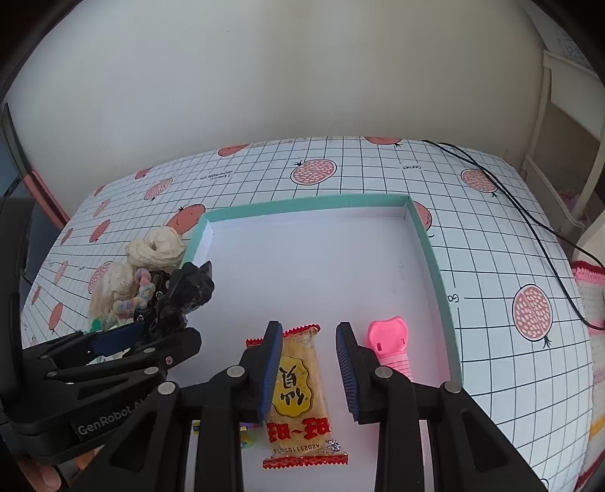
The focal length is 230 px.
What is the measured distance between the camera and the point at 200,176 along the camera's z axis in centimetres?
36.9

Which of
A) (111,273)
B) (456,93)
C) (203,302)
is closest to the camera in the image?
(203,302)

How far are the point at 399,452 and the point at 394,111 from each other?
48.7 centimetres

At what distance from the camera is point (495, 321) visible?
0.504ft

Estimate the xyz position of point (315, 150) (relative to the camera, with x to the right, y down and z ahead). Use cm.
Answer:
(1.4, -19.1, 35.0)

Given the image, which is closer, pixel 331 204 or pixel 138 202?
pixel 331 204

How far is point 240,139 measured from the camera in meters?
0.458

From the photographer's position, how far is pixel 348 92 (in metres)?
0.343

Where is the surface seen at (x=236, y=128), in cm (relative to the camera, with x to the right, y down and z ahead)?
(-15.8, -30.8, 43.8)

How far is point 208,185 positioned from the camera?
341 mm

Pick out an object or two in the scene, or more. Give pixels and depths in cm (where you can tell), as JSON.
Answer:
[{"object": "black cable", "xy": [525, 214]}, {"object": "yellow snack packet", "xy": [300, 394], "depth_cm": 12.8}, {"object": "pink clip", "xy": [389, 341], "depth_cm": 13.7}]

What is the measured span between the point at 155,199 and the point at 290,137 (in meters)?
0.303

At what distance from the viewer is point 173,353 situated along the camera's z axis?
11.1cm

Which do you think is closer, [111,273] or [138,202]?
[111,273]

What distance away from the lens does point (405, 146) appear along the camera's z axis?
329 mm

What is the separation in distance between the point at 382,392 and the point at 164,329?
14.0 centimetres

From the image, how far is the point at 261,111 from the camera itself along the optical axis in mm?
399

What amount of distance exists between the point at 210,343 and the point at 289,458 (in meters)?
0.117
